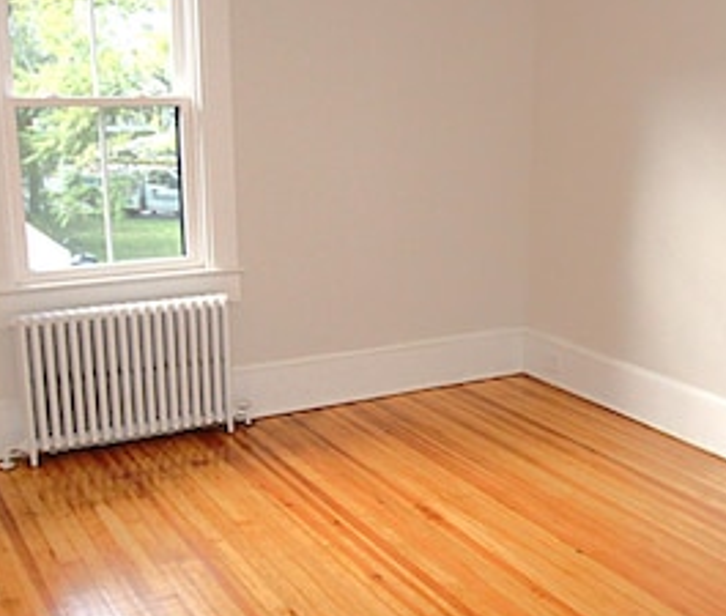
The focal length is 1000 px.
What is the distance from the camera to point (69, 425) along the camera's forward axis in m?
4.26

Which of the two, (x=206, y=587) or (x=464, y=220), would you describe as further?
(x=464, y=220)

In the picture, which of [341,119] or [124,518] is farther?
[341,119]

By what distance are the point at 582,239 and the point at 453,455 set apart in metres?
1.42

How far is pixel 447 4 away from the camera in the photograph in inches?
195

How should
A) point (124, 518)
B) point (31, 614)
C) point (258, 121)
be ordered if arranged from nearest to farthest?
point (31, 614) < point (124, 518) < point (258, 121)

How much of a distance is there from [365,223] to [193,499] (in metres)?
1.71

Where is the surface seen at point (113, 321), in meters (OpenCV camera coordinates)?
(-1.05, 0.06, 4.28)

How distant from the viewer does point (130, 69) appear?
4289 millimetres

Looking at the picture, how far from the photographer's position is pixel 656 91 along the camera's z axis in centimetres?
451

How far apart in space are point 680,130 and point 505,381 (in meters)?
1.69

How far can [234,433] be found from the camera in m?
4.65

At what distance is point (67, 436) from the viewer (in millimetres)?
4260

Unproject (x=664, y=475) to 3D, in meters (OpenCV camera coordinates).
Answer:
(1.26, 0.70, 4.12)

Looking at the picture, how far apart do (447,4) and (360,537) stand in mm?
2721

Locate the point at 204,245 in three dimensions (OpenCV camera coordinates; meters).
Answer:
(-0.71, -0.28, 4.57)

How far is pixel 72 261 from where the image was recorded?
433 centimetres

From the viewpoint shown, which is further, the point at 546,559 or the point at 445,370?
the point at 445,370

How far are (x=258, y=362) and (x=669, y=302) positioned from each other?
1.95 meters

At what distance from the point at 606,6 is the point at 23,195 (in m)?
2.78

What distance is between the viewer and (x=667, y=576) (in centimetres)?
328

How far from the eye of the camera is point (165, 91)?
4.39 m

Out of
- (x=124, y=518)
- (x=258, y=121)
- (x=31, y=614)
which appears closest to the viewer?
(x=31, y=614)
